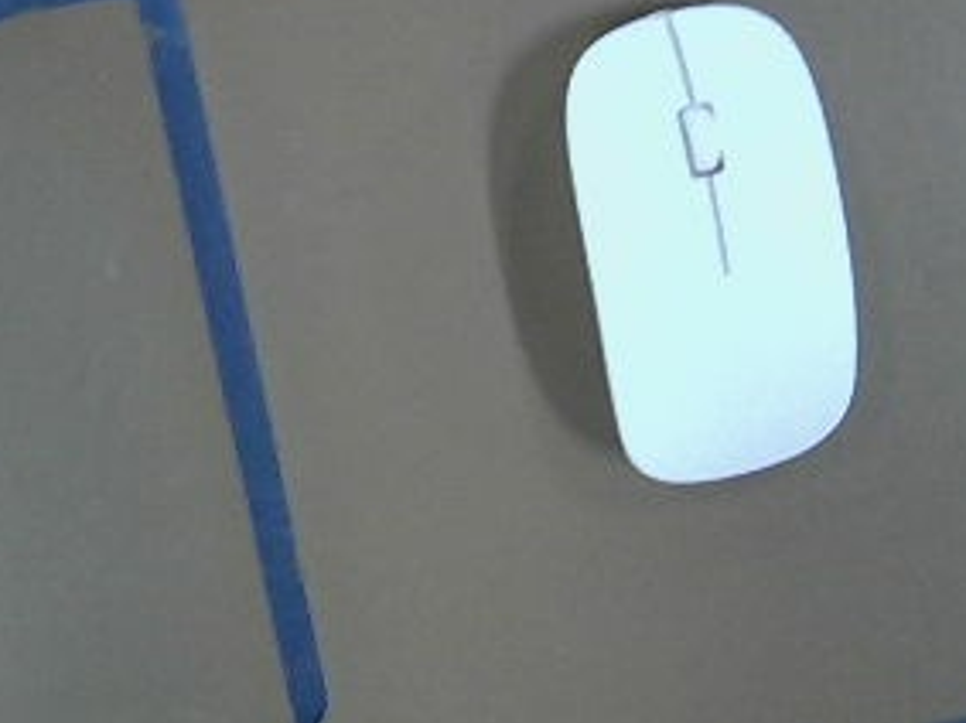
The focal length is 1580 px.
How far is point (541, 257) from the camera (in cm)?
37.6
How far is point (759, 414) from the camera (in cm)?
37.0
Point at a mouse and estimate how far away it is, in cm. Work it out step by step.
Pixel: (701, 144)
Edges: (675, 8), (756, 468)
Span in the image = √((756 − 675)² + (468 − 8)²) = 467 px
Actual span ≈ 11.2 cm
Distance from the camera = focal length × actual span ÷ span in the image = 1580 × 11.2 ÷ 467 = 37.9 cm
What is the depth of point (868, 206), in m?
0.377
